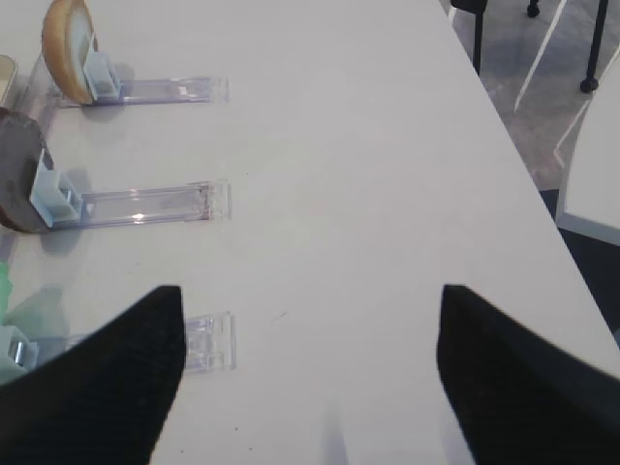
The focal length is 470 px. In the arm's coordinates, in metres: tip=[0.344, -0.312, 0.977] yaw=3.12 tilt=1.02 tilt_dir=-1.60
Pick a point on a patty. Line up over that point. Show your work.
Patty: at (19, 170)
Where the gripper would land: (305, 461)
Offset right in the picture ~ -0.201 m
Offset up in the picture ~ 0.175 m
Picture right, in the arm's axes = (cos(yaw), sin(yaw)) = (cos(3.12), sin(3.12)) = (-1.000, 0.022)
Picture up, in the arm's axes = (-sin(yaw), cos(yaw)) = (-0.022, -1.000)
Move = offset right * picture right + offset up * picture up = -0.201 * (-1.000, 0.022) + 0.175 * (-0.022, -1.000) = (0.197, -0.179) m
New position = tip + move = (0.344, -0.312) + (0.197, -0.179) = (0.541, -0.491) m
Distance to move = sqrt(0.197**2 + (-0.179)**2) = 0.266 m
Lined up to begin with (within 0.02 m)? 0.266 >= 0.02, so no
